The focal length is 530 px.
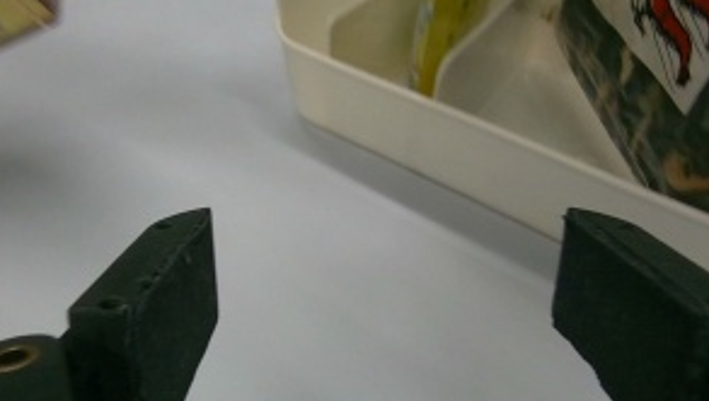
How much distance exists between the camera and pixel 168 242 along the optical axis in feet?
0.277

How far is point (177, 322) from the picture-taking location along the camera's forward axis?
0.079 metres

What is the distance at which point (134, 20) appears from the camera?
34.1 cm

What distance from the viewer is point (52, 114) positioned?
27.2 cm

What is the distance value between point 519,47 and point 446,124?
0.114 m

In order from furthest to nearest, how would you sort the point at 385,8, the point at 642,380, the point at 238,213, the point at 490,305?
the point at 385,8 → the point at 238,213 → the point at 490,305 → the point at 642,380

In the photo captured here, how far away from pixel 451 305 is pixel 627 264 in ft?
0.410

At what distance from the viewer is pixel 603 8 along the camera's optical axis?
0.211 metres

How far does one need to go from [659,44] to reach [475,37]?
67mm

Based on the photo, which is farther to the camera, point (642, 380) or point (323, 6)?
point (323, 6)

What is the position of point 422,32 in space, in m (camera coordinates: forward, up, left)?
(0.216, 0.069, -0.027)

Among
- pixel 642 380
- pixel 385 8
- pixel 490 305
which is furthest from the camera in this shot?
pixel 385 8

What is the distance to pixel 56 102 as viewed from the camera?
28.0cm

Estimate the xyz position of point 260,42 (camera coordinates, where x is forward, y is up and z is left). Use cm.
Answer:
(32.5, 9.8, 5.9)

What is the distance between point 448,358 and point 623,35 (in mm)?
139

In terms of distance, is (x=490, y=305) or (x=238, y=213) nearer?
(x=490, y=305)

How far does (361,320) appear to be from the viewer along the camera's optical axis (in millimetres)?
197

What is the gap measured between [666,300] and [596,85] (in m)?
0.178

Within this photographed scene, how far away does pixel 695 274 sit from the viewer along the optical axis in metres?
0.077

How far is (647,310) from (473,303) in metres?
0.128

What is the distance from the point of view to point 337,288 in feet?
0.675

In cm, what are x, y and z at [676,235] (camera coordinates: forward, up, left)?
(17.9, -1.2, -10.9)

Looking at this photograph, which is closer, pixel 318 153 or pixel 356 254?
pixel 356 254
